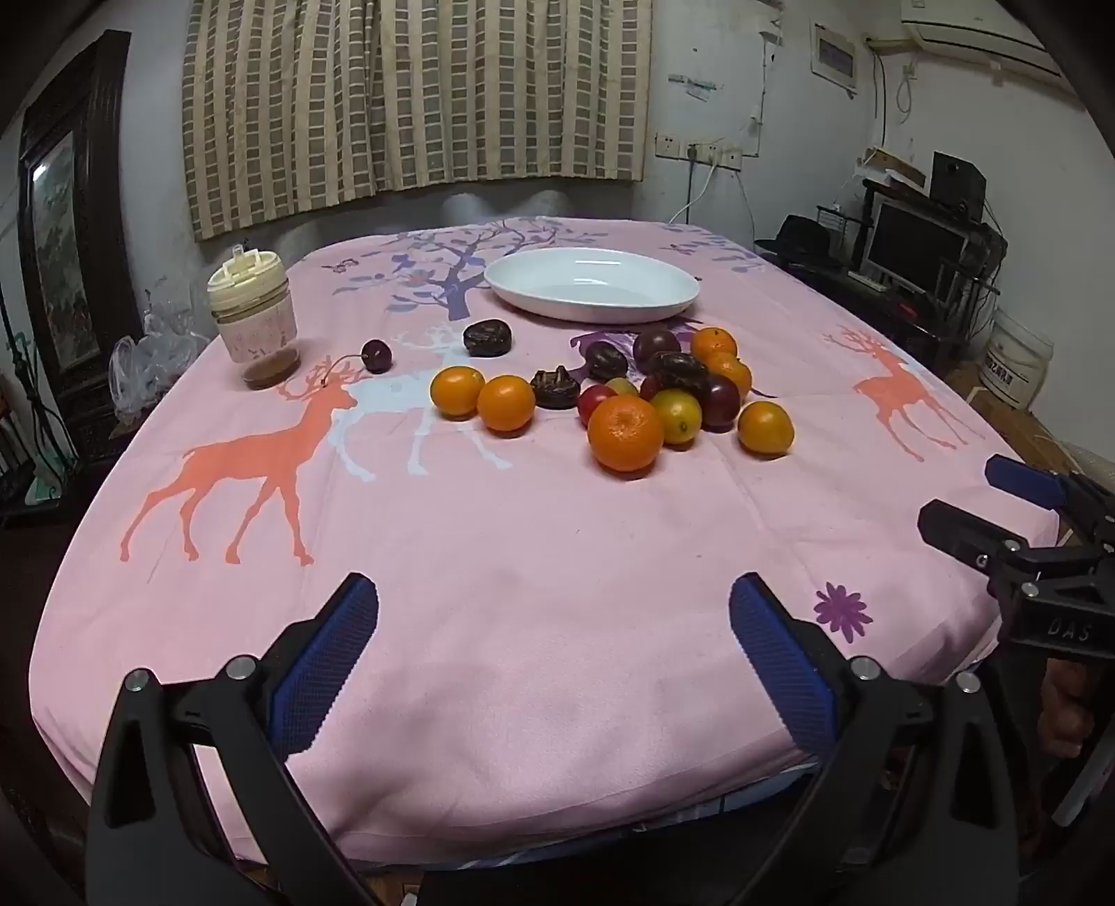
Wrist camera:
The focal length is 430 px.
**Question:** Of the smaller orange located at (x=505, y=404) and the jar, which is smaller once you account for perspective?
[A] the smaller orange [B] the jar
**Answer:** [A] the smaller orange

**Question:** Direction check: does moving the white oval dish located at (x=571, y=284) to the jar mean going left or right in the image?
[A] left [B] right
**Answer:** [A] left

**Question:** left or right: which way does the jar go to reach the smaller orange located at (x=505, y=404)?
[A] left [B] right
**Answer:** [B] right

**Question:** How must the large orange located at (x=625, y=426) translate in the camera frame (left/right, up/down, forward/back) to arrive where the jar located at (x=249, y=290) is?
[A] 30.5 cm to the right, 12.8 cm down, 4.3 cm forward [B] 30.5 cm to the left, 12.8 cm down, 4.3 cm forward [C] 30.5 cm to the right, 12.8 cm up, 4.3 cm forward [D] 30.5 cm to the left, 12.8 cm up, 4.3 cm forward
**Answer:** [D] 30.5 cm to the left, 12.8 cm up, 4.3 cm forward

**Question:** Determine whether the large orange located at (x=625, y=426) is down or up from the white oval dish located at (x=571, y=284) in the image.
[A] down [B] up
**Answer:** [A] down

